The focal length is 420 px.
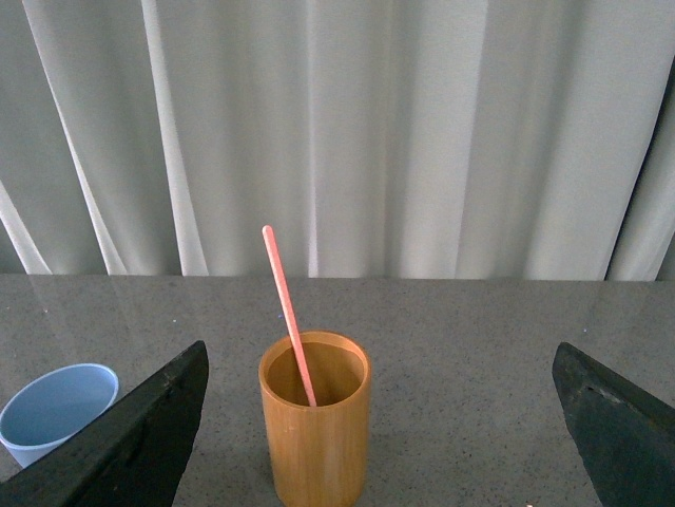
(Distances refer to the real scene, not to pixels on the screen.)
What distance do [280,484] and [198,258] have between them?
1.313ft

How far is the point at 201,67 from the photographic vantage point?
0.503m

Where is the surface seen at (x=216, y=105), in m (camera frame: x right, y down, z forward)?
(-0.154, -0.195, 0.530)

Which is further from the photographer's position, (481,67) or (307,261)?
(307,261)

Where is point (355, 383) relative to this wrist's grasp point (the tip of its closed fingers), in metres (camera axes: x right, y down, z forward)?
(0.007, 0.079, 0.239)

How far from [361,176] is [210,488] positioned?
40.3 centimetres

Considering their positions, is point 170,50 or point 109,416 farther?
point 170,50

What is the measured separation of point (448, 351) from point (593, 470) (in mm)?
436

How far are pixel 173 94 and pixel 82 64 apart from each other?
116mm

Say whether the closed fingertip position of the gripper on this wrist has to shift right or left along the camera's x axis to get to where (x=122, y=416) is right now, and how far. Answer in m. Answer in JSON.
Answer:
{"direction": "left", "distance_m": 0.045}

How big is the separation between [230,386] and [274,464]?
156 millimetres

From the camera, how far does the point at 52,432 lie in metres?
0.340

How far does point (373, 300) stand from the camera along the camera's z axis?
0.601 m

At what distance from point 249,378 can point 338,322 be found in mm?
141

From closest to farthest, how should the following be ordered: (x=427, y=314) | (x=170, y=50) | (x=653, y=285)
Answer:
(x=170, y=50), (x=427, y=314), (x=653, y=285)

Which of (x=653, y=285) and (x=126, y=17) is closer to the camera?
(x=126, y=17)

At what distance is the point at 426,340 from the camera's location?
525 millimetres

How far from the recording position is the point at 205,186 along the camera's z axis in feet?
1.904

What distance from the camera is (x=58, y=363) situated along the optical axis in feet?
1.644

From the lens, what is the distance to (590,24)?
482 mm

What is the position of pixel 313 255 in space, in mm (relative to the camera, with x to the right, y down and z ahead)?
(-37, -6, 642)

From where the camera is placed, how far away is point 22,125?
56.7 centimetres

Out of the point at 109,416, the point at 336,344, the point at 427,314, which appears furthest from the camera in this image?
the point at 427,314

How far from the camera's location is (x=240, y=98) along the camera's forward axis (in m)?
0.541

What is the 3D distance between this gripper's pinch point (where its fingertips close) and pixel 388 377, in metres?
0.391

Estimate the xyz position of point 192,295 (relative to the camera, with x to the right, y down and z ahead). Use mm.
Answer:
(-215, 54, 620)

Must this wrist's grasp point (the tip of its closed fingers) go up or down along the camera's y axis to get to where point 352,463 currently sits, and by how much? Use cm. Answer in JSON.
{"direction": "down", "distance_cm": 13.3}
